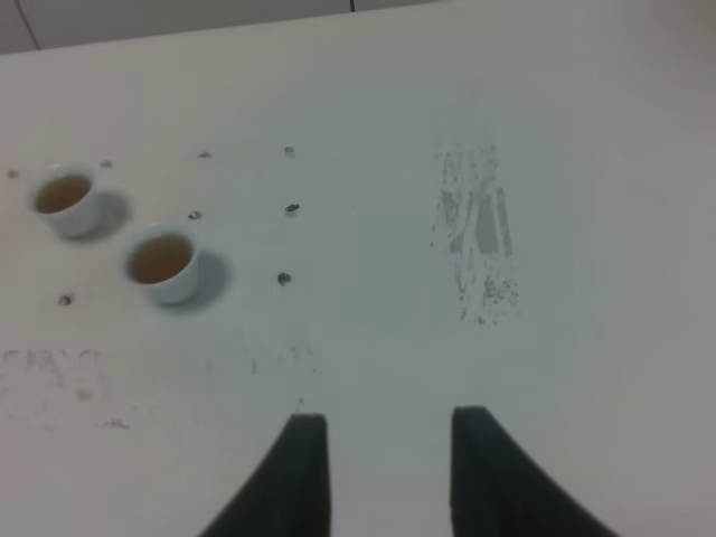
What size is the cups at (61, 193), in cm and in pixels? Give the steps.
Physical span ≈ 5.5 cm
Opposite edges: (56, 165), (69, 237)
Apparent span = √((69 - 56)² + (237 - 165)²) = 73 px
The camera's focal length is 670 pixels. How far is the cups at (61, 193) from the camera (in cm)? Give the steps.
Depth = focal length · physical span / apparent span = 670 · 5.5 / 73 = 50.5 cm
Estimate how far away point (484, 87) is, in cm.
58.5
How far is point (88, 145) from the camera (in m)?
0.603
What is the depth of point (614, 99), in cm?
55.5
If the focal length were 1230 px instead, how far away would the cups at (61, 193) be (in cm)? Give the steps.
Depth = focal length · physical span / apparent span = 1230 · 5.5 / 73 = 92.7 cm
